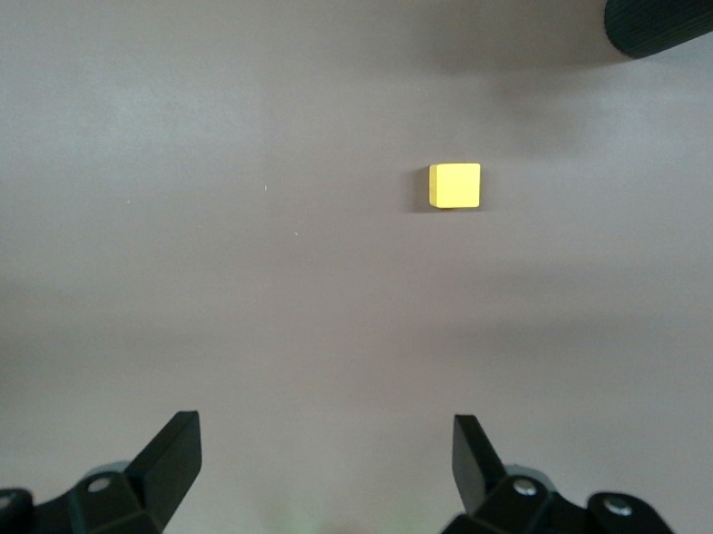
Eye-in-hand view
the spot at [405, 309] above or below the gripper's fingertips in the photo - above
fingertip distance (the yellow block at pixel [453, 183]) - 378 millimetres
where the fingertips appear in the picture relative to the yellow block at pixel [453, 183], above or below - below
